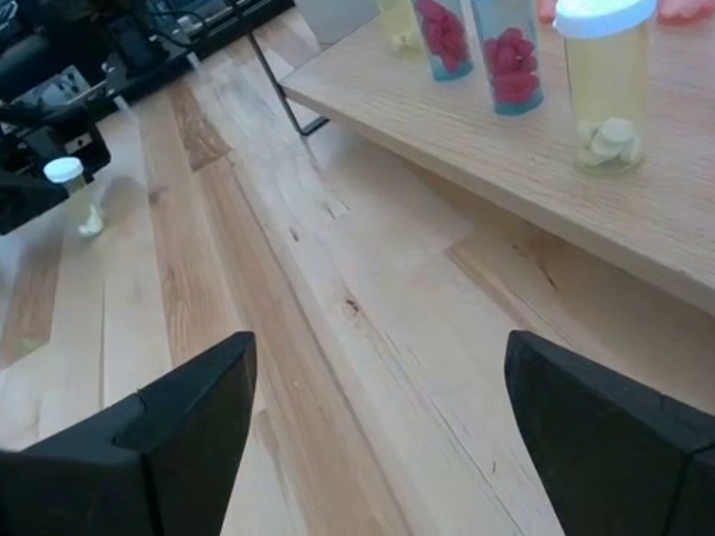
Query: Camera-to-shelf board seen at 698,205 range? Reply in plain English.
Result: The camera is 164 mm from the shelf board seen at 698,205.
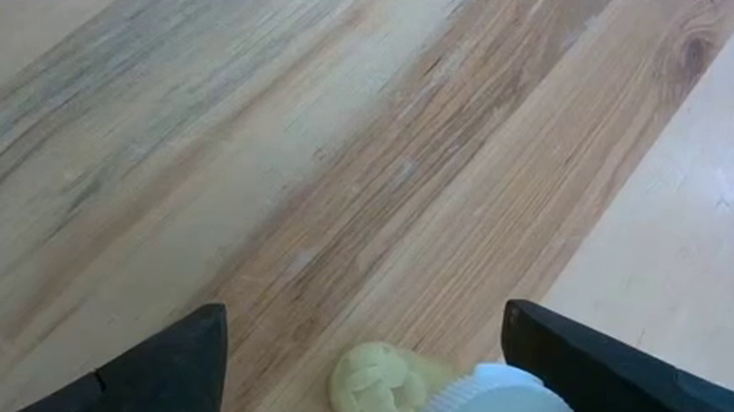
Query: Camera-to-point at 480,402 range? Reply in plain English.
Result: The camera is 71 mm from the point at 480,402.
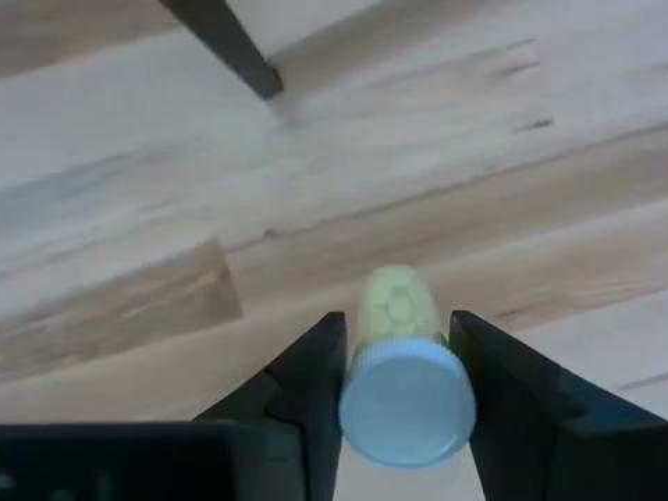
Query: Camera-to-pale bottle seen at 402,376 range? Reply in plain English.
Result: The camera is 83 mm from the pale bottle seen at 402,376.
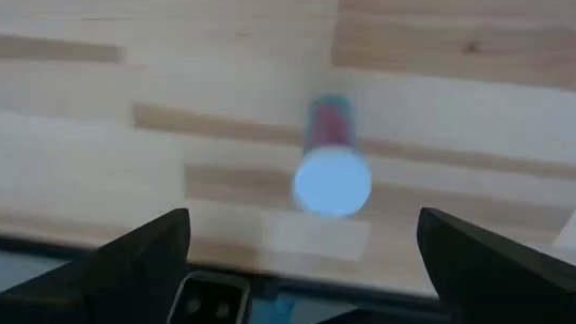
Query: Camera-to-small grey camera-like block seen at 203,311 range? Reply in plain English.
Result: The camera is 199 mm from the small grey camera-like block seen at 203,311.
